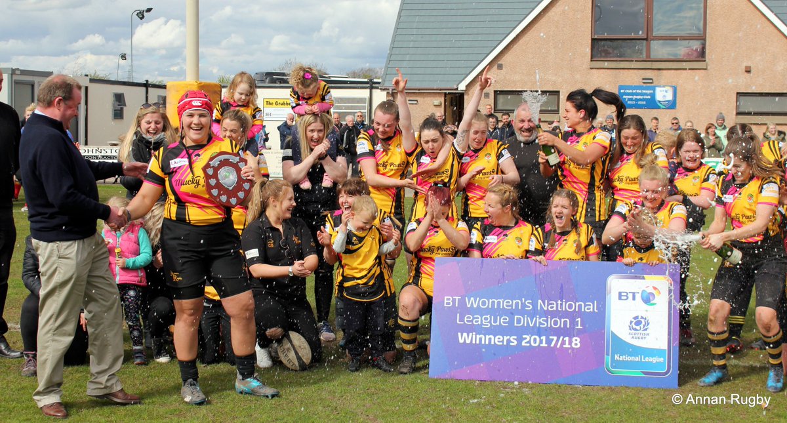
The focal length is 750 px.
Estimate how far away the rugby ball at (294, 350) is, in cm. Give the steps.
Opposite edges: (294, 331), (294, 370)
True size ≈ 30.8 cm
Size in pixels = 370 − 331 = 39 px
Distance = focal length × true size ÷ size in pixels = 750 × 30.8 ÷ 39 = 592.3 cm
